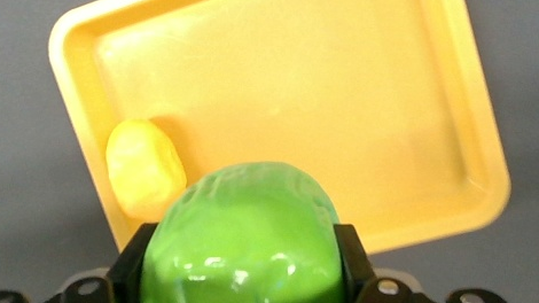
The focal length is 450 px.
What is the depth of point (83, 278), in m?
0.12
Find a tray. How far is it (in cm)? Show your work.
Location: (314, 48)
Edge pixels: (91, 177), (476, 49)
Size in the image = sqrt((476 - 91)^2 + (177 - 49)^2) = 406 px
Real size ≈ 32.6 cm
Depth = focal length * real size / size in the image = 450 * 32.6 / 406 = 36.1 cm
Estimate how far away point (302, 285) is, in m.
0.12
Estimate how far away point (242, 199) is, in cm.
13.2
